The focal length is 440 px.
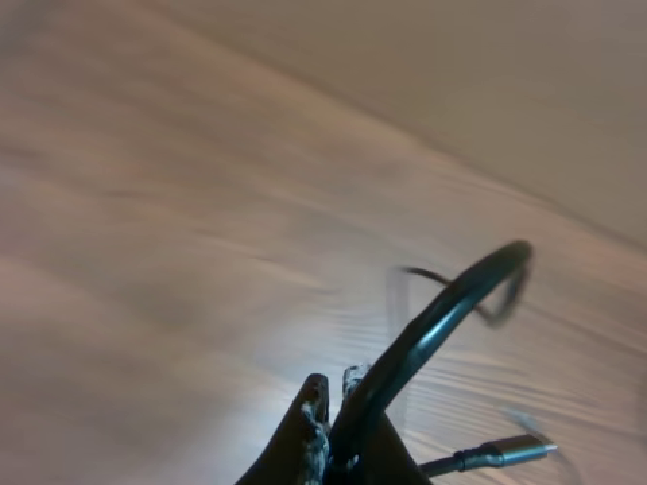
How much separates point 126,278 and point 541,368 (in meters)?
0.520

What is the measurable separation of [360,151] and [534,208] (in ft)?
0.893

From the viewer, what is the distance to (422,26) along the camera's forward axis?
47.5 centimetres

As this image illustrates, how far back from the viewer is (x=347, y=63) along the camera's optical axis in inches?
22.28

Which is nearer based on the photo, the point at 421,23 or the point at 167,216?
the point at 421,23

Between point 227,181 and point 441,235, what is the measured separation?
0.290 meters

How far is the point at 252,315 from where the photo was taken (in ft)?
1.662

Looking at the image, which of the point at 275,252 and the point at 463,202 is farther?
the point at 463,202

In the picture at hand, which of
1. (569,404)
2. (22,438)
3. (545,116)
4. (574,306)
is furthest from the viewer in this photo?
(574,306)

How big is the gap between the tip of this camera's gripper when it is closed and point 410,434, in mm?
454

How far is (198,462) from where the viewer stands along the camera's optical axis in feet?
1.478

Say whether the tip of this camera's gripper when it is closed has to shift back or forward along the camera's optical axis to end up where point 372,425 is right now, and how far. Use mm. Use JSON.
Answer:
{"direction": "back", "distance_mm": 26}

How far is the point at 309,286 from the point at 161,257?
0.173 metres

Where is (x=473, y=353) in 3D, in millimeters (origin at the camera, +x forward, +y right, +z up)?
(543, 190, -140)

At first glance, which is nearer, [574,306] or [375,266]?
[375,266]

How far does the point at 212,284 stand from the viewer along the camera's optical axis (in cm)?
50.9

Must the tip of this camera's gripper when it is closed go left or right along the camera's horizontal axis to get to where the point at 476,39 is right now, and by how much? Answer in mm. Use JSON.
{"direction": "right", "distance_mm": 162}

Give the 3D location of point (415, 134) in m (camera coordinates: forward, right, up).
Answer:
(0.624, 0.133, 0.156)

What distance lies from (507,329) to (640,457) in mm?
236

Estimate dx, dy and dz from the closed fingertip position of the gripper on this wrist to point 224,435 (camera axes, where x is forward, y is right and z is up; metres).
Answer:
(0.368, -0.107, -0.169)

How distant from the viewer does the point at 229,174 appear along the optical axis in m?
0.558

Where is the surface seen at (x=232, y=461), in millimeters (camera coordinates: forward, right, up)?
(456, -94, -227)

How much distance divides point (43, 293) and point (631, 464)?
0.729m

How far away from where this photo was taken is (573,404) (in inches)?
21.50

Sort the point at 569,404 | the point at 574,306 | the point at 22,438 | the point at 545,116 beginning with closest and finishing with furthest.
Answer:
the point at 22,438 < the point at 545,116 < the point at 569,404 < the point at 574,306

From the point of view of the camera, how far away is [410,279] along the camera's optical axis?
1.831 ft

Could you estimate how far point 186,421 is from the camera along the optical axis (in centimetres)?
46.0
